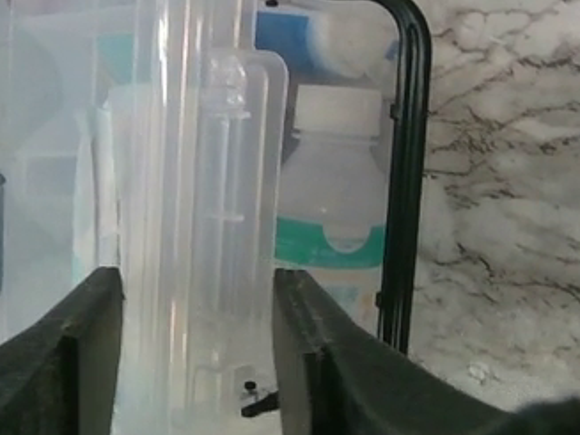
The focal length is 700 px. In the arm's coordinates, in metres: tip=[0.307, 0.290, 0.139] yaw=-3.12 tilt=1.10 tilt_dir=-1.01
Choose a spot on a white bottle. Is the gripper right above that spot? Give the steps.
White bottle: at (336, 187)
Where the gripper would land: (198, 280)
Gap right in the picture ≈ -0.025 m, after correcting for the viewing angle (in raw pixels, the point is right of the landing spot)
Gap up in the picture ≈ 0.020 m
Picture right, in the arm's axes = (cos(yaw), sin(yaw)) = (cos(-3.12), sin(-3.12)) = (-1.000, -0.022)
Picture up, in the arm's axes = (-sin(yaw), cos(yaw)) = (0.022, -1.000)
Move = gap right · picture right + gap up · picture up = -0.025 · (-1.000, -0.022) + 0.020 · (0.022, -1.000) = (0.025, -0.019) m
Goal = tip + move = (0.307, 0.290) + (0.025, -0.019) = (0.332, 0.271) m
Length of the move = √(0.025² + (-0.019)²) = 0.031 m
Lined up (within 0.02 m)? 0.031 ≥ 0.02, so no
